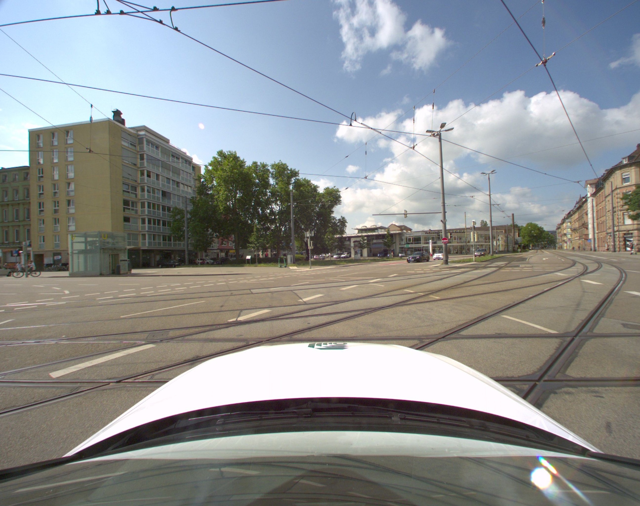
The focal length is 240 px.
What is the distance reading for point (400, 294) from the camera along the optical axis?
27.4 feet

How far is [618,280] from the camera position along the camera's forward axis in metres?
10.0

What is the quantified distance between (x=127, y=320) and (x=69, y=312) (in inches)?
112

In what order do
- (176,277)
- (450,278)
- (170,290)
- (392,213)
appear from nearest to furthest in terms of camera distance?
(170,290) < (450,278) < (176,277) < (392,213)

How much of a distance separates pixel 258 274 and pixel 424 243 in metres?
62.2

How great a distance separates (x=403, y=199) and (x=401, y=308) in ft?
61.0

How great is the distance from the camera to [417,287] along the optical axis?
9700 millimetres

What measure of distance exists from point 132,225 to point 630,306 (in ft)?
172

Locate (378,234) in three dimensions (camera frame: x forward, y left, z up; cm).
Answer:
(7313, -1664, 508)

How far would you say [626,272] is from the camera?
12.9m

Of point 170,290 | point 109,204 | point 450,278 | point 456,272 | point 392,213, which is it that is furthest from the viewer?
point 109,204

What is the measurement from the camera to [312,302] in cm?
767

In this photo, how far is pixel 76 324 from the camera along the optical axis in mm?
5874

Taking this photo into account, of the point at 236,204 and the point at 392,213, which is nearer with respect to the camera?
the point at 392,213

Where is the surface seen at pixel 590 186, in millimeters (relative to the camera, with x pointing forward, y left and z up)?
(62207, -69182, 16568)

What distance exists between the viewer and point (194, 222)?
40.9 meters

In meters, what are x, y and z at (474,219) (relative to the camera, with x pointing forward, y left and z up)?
(27.67, -17.30, 3.63)

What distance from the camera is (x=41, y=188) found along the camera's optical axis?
38.8 meters

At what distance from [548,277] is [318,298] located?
11925 mm

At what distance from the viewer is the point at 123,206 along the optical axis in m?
38.2

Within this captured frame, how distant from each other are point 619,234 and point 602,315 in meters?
61.7

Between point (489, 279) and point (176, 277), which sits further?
point (176, 277)
